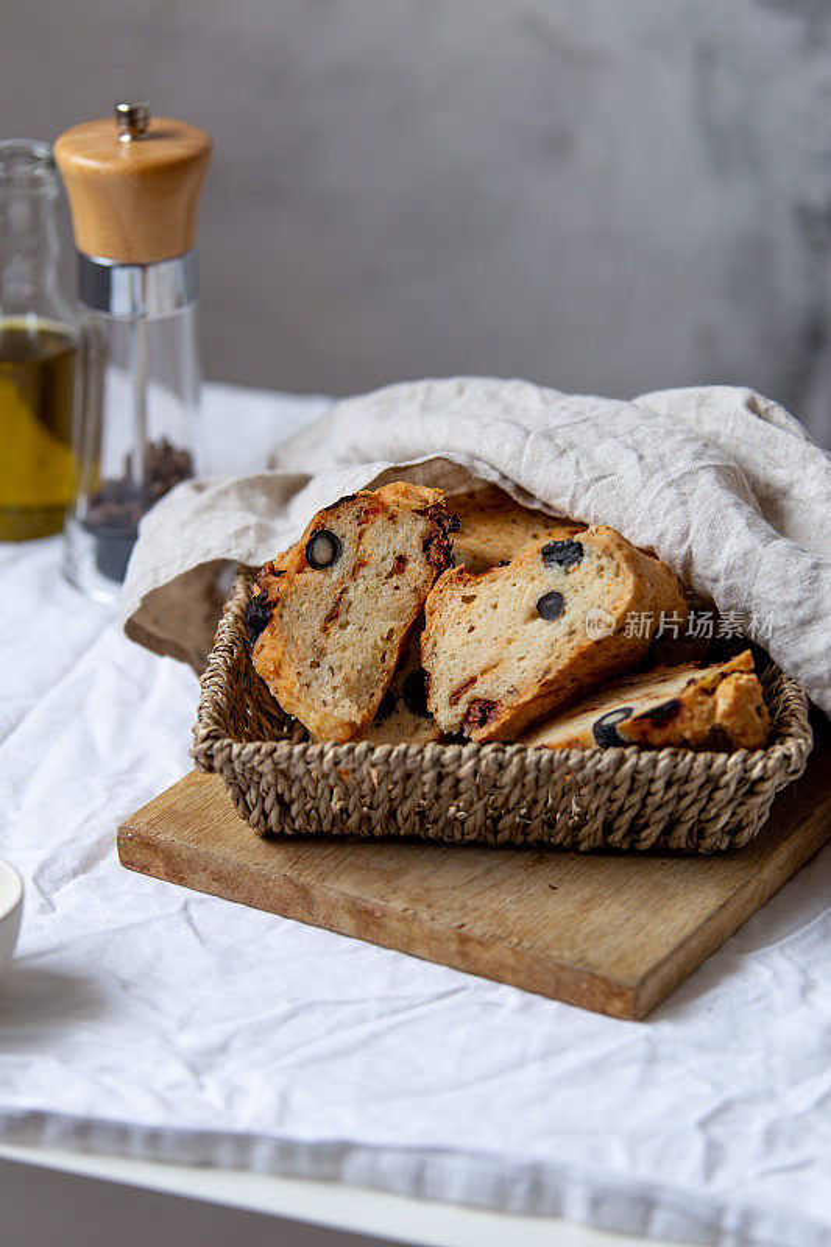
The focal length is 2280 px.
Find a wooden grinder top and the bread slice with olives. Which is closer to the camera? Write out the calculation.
Wooden grinder top: at (133, 184), depth ≈ 99.2 cm
Bread slice with olives: at (540, 630), depth ≈ 85.4 cm
Comparison: 85.4 < 99.2
Closer to the camera: bread slice with olives
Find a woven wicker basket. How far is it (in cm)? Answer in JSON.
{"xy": [482, 773], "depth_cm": 81.9}
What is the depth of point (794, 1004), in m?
0.797
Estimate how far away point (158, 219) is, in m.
1.008
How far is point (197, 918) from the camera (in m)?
0.838
